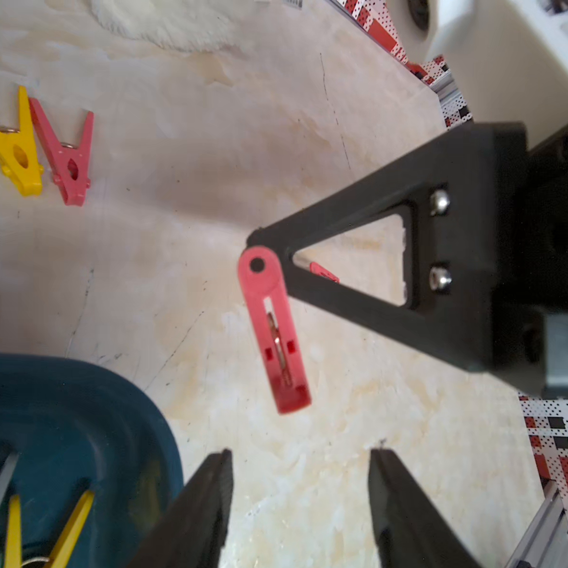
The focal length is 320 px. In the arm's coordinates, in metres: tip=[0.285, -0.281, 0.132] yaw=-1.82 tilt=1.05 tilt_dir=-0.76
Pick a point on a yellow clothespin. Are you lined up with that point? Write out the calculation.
Yellow clothespin: at (6, 144)
Spot straight below the gripper: (160, 448)
Gap right in the picture ≈ -0.099 m
Gap up in the picture ≈ 0.130 m
Picture right, in the arm's axes = (cos(yaw), sin(yaw)) = (cos(-1.82), sin(-1.82)) = (-0.247, -0.969)
Picture up, in the arm's axes = (-sin(yaw), cos(yaw)) = (0.969, -0.247)
Move = gap right × picture right + gap up × picture up = -0.099 × (-0.247, -0.969) + 0.130 × (0.969, -0.247) = (0.150, 0.064) m
Goal = tip + move = (0.285, -0.281) + (0.150, 0.064) = (0.435, -0.217) m
Distance to move = √(0.150² + 0.064²) = 0.163 m
Lined up (within 0.02 m)? 0.163 ≥ 0.02, so no
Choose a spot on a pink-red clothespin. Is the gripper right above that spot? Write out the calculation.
Pink-red clothespin: at (68, 154)
Spot straight below the gripper: (160, 448)
Gap right in the picture ≈ -0.075 m
Gap up in the picture ≈ 0.138 m
Picture right, in the arm's axes = (cos(yaw), sin(yaw)) = (cos(-1.82), sin(-1.82)) = (-0.247, -0.969)
Picture up, in the arm's axes = (-sin(yaw), cos(yaw)) = (0.969, -0.247)
Move = gap right × picture right + gap up × picture up = -0.075 × (-0.247, -0.969) + 0.138 × (0.969, -0.247) = (0.152, 0.039) m
Goal = tip + move = (0.285, -0.281) + (0.152, 0.039) = (0.437, -0.242) m
Distance to move = √(0.152² + 0.039²) = 0.157 m
Lined up (within 0.02 m)? 0.157 ≥ 0.02, so no
